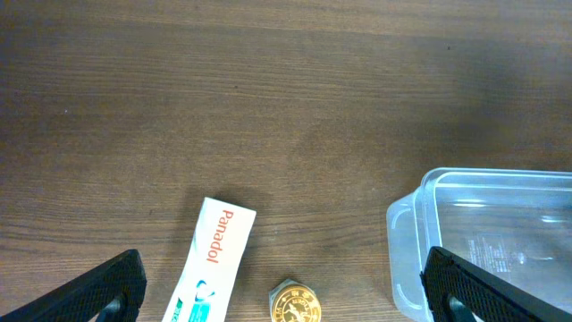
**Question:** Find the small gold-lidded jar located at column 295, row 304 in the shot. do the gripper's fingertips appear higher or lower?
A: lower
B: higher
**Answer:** B

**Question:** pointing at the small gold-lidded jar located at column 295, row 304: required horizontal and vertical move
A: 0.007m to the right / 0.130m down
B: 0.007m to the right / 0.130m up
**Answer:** A

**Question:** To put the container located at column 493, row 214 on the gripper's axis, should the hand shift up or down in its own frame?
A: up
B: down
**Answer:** B

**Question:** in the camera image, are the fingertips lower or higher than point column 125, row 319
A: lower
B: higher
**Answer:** B

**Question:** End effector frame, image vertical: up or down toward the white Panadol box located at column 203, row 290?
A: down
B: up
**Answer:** A

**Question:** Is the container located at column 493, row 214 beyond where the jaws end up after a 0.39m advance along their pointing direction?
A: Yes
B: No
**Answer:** B

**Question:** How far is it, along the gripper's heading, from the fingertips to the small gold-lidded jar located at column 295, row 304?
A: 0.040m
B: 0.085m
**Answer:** B

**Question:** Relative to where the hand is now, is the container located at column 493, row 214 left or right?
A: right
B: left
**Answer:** A

